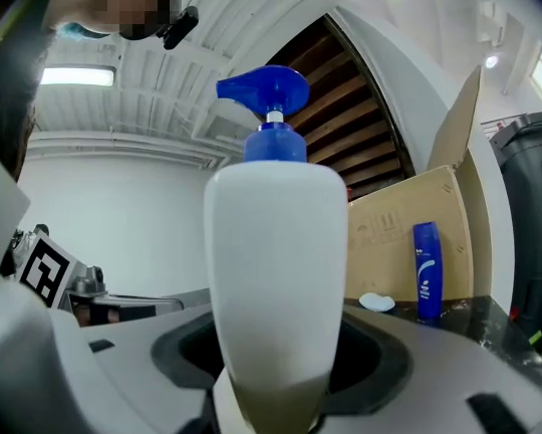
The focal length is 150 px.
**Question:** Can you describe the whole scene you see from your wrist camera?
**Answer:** A white bottle with a blue pump top stands upright in the middle of the view, close to your gripper. Behind it are a blue bottle on a dark speckled surface, an open cardboard box and some brown wooden slats. The room has white walls and a high white ceiling with pipes and a bright light.

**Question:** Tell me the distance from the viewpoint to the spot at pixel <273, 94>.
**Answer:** ~0.09 m

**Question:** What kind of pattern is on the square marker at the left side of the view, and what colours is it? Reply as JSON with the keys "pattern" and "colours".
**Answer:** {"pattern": "blocky geometric shapes", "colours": ["black", "white"]}

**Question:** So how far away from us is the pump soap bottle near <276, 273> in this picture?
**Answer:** ~0.05 m

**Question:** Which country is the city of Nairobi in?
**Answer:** Nairobi is in Kenya.

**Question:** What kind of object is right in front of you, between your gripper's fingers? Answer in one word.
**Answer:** Bottle

